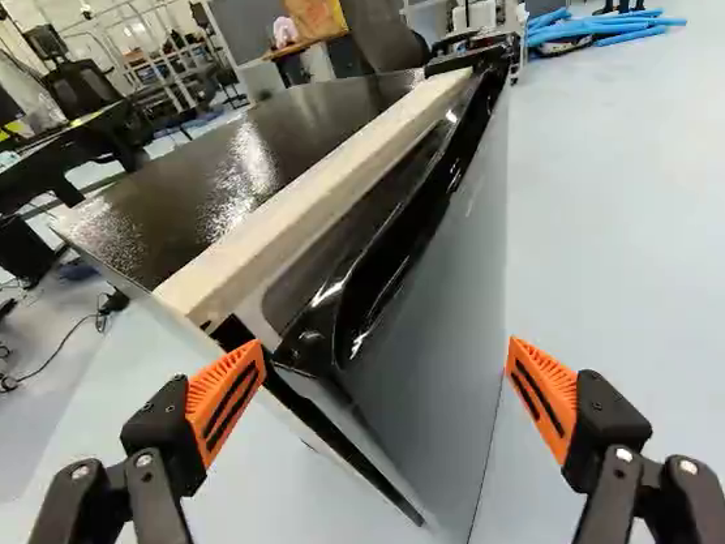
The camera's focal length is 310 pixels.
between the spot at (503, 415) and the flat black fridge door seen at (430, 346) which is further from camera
I'd go with the spot at (503, 415).

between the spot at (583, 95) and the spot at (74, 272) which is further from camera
I'd go with the spot at (74, 272).

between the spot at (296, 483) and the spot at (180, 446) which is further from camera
I'd go with the spot at (296, 483).

